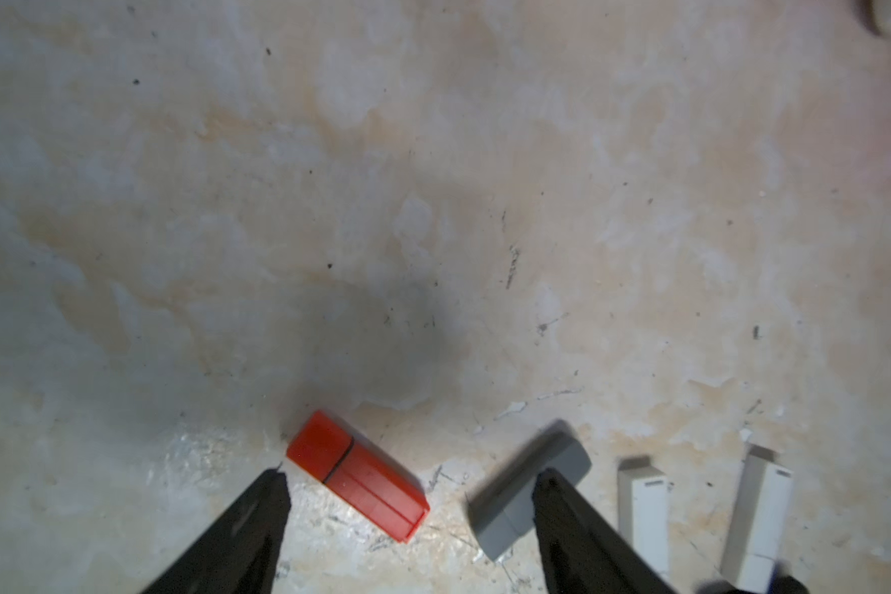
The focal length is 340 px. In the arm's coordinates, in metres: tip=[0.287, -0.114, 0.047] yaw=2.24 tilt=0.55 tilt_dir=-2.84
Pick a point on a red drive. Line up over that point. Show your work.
Red drive: at (326, 450)
Going straight down, the gripper lands at: (399, 436)
Error right in the image ≈ -0.027 m
Error up in the image ≈ 0.000 m
Image right, in the arm's axes = (cos(yaw), sin(yaw)) = (cos(2.24), sin(2.24)) = (-0.620, 0.784)
Image up, in the arm's axes = (-sin(yaw), cos(yaw)) = (-0.784, -0.620)
Move = error right * image right + error up * image up = -0.027 * (-0.620, 0.784) + 0.000 * (-0.784, -0.620) = (0.017, -0.021) m
New position = tip + move = (0.287, -0.114) + (0.017, -0.021) = (0.304, -0.135) m
Length of the move = sqrt(0.017^2 + (-0.021)^2) = 0.027 m
Lined up before moving (within 0.02 m)? 0.027 >= 0.02, so no
